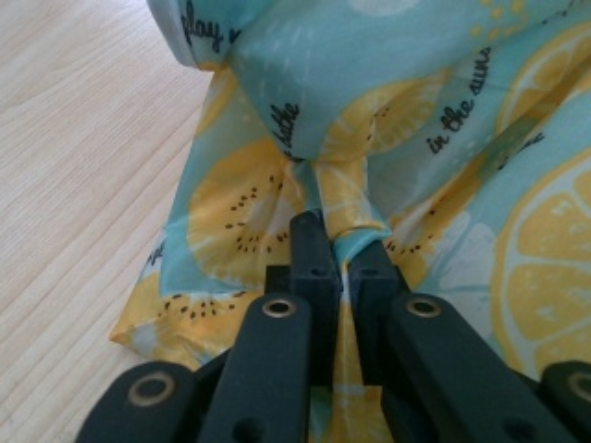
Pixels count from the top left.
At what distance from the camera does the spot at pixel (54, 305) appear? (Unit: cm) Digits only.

15.2

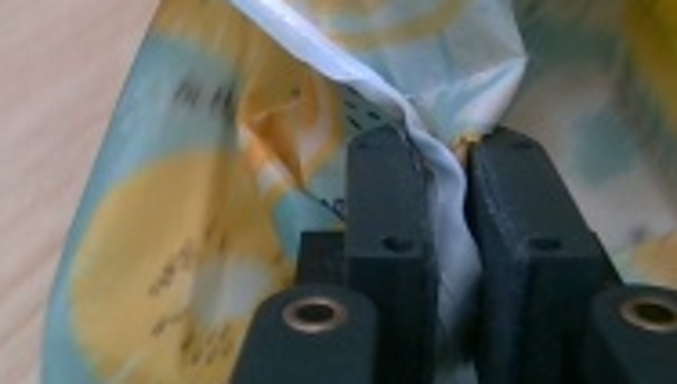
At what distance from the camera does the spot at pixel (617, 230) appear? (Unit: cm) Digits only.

16.4

